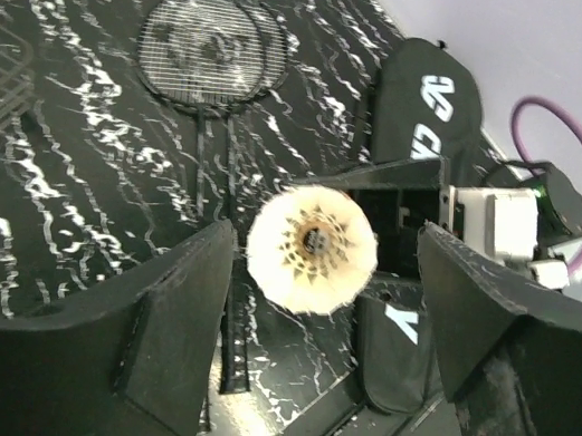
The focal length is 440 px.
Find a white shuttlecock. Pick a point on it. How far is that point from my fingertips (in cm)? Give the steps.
Where the fingertips would meet: pixel (324, 229), depth ≈ 14.9 cm
White shuttlecock: pixel (312, 246), depth ≈ 24.5 cm
Forward = object depth - fingertip depth = 24.5 - 14.9 = 9.6 cm
Right of the fingertips ≈ -0.8 cm
Down from the fingertips ≈ 2.3 cm
Total distance = √(forward² + right² + down²) = √(9.6² + (-0.8)² + 2.3²) = 9.9 cm
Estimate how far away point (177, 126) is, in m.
0.622
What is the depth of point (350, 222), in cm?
23.9
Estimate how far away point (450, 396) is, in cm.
10.5
